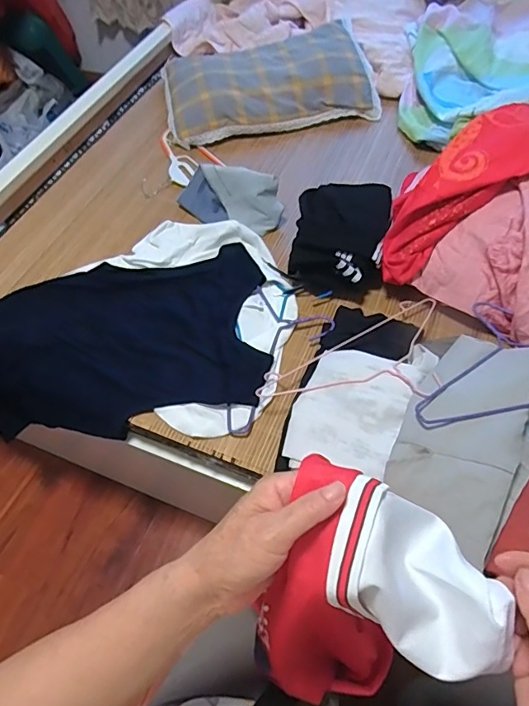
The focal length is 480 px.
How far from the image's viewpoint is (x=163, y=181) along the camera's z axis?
3.654 ft

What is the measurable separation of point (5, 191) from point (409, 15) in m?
1.183

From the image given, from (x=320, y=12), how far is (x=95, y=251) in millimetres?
994

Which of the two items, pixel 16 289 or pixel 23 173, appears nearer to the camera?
pixel 16 289

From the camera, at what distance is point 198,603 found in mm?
324

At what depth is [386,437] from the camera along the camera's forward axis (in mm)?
668

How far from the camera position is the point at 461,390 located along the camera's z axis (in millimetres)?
672

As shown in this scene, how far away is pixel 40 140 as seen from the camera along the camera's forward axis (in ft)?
3.635

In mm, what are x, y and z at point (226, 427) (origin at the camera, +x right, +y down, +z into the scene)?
(-62, 120, 769)

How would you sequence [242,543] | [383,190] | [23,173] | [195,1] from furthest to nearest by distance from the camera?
[195,1] > [23,173] > [383,190] > [242,543]

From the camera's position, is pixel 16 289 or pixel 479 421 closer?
pixel 479 421

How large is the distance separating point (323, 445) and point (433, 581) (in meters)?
0.341

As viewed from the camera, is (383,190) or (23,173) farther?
(23,173)

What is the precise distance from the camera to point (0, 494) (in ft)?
3.813

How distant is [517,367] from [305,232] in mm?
420

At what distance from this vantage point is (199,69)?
120.3 centimetres

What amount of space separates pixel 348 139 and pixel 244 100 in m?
0.276

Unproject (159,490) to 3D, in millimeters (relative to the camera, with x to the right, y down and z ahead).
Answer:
(-246, 321, 1118)

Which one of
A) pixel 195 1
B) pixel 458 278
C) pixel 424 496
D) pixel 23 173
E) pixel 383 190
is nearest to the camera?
pixel 424 496

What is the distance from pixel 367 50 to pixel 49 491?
1400 millimetres

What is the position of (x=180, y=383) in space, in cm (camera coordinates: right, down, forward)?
(-14.5, 5.2, 83.0)

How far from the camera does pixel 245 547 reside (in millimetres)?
311

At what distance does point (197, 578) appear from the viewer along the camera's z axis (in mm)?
319
